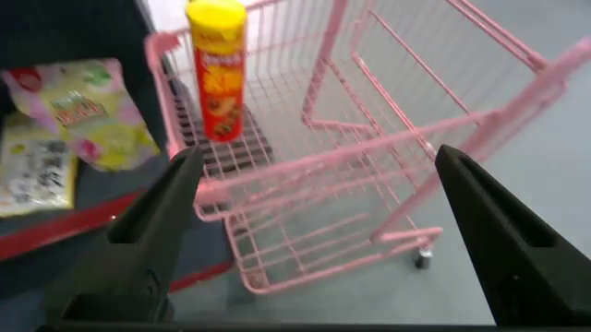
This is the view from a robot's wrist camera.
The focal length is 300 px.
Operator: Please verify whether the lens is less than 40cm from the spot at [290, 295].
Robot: No.
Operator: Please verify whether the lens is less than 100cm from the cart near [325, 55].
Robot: Yes.
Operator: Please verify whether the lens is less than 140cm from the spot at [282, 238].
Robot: Yes.
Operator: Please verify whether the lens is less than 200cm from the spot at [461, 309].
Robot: Yes.
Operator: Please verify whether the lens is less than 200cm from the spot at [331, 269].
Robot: Yes.
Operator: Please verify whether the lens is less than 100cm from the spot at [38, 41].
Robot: Yes.
